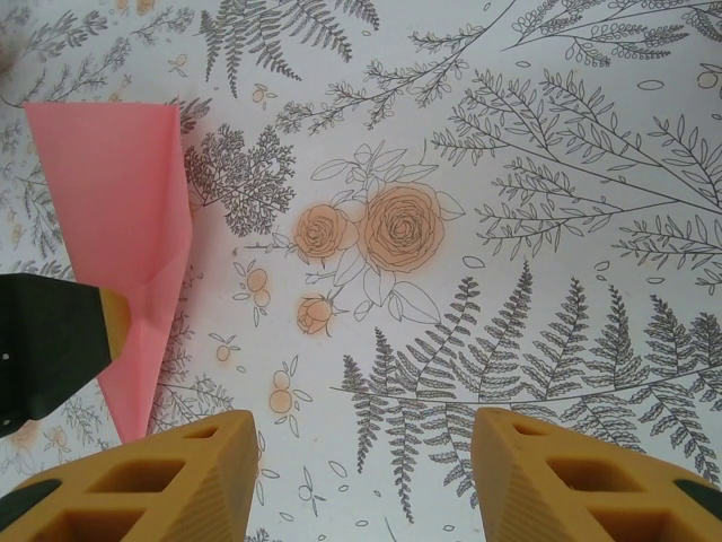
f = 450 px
Can you tell me the distance from the gripper's fingers to the pink paper at (x=114, y=220)? Measure in inches. Tell me briefly.
Close to 7.8 inches.

